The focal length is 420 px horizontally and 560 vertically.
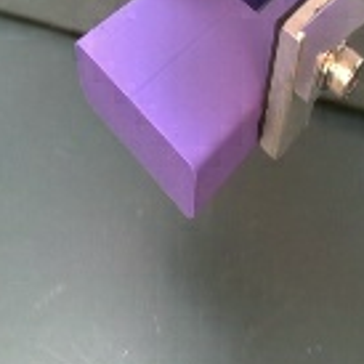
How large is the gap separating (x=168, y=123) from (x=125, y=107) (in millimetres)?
16

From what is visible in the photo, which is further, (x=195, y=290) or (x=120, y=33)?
(x=195, y=290)

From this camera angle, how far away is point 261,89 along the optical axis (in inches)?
5.14

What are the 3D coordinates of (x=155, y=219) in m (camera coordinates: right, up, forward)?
(-0.015, -0.015, 0.237)

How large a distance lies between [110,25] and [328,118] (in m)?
0.173

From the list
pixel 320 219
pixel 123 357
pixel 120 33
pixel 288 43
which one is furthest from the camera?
pixel 320 219

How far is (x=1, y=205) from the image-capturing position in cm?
24.1

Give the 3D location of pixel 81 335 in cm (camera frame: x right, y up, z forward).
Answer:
(-5.0, -5.7, 21.0)

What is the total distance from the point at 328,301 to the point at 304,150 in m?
0.073

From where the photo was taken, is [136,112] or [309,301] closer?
[136,112]

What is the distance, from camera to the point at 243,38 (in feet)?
0.460

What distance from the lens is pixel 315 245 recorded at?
0.229 meters

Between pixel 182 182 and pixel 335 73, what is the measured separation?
0.162 feet

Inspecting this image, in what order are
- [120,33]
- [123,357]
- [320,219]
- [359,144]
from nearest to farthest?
[120,33] → [123,357] → [320,219] → [359,144]

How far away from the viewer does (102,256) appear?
22.8 cm

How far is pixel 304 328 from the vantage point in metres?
0.211

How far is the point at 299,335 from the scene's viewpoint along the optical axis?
0.687 feet

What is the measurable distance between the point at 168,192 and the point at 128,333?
97 mm

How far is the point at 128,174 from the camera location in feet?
0.820

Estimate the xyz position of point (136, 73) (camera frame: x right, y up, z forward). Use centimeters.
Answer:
(-1.4, 2.6, 13.1)

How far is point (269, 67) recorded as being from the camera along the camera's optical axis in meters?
0.122

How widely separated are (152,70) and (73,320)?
4.82 inches

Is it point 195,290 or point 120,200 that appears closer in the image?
point 195,290
